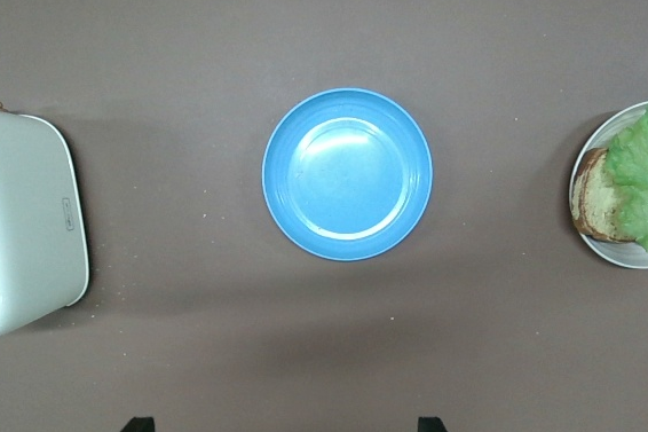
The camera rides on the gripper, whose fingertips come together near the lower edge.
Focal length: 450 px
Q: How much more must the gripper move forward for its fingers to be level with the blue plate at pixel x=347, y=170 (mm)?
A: 380mm
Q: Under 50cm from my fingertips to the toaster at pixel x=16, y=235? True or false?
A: true
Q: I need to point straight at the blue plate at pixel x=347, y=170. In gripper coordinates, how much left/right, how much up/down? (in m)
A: 0.047m to the right; 0.135m up
